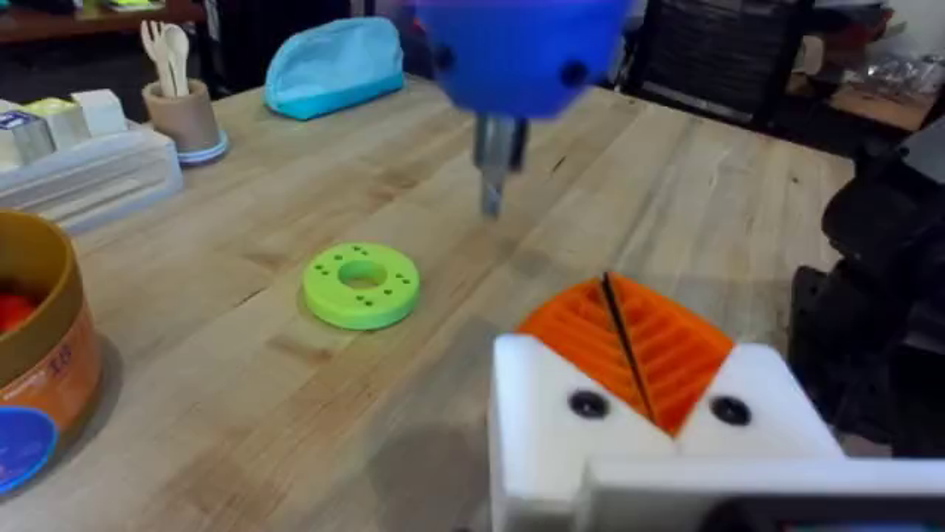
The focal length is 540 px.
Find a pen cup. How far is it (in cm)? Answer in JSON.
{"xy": [186, 114], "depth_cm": 52.6}
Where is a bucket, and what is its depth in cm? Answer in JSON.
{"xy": [53, 333], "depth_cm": 25.5}
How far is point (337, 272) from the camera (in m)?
0.42
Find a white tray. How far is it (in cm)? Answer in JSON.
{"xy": [81, 155], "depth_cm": 44.9}
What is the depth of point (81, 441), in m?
0.30
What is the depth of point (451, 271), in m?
0.47
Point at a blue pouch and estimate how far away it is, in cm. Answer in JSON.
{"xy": [332, 67], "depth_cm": 69.1}
